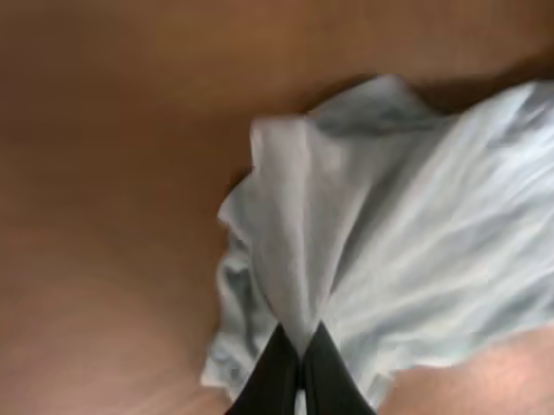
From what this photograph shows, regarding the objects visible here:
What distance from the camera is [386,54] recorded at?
8.85 inches

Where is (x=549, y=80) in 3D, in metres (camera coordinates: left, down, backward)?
(-0.183, -0.086, -0.237)

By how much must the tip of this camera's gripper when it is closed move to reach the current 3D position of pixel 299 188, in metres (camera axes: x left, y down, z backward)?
(-0.008, -0.045, -0.131)

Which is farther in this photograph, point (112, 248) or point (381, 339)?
point (381, 339)

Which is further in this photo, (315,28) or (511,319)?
(511,319)

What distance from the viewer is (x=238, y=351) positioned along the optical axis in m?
0.234

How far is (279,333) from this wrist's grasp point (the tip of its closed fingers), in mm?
14

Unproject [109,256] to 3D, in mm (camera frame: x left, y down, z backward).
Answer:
(97, 28, -224)

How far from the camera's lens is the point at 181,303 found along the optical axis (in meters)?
0.231

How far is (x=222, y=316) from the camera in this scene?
0.234 m

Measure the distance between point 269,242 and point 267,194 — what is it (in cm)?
2.9

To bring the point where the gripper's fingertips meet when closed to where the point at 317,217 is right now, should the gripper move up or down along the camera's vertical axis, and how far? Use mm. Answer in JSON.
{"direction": "up", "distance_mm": 28}

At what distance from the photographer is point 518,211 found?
238 mm

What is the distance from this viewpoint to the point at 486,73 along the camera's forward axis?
232mm

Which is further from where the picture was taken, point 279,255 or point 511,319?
point 511,319

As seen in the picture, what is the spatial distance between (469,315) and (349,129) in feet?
0.499

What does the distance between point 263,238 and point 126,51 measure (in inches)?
5.09

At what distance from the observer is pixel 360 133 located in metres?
0.225

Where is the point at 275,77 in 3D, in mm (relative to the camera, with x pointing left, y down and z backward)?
(1, -76, -221)

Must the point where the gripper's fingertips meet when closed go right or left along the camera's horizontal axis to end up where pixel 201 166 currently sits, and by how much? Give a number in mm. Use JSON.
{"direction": "left", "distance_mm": 50}

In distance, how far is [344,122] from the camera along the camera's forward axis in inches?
8.88

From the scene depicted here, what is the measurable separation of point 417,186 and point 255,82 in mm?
115

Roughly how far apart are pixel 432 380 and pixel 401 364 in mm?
29

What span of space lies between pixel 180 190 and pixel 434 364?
0.206 m

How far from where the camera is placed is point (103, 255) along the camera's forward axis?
0.733 ft
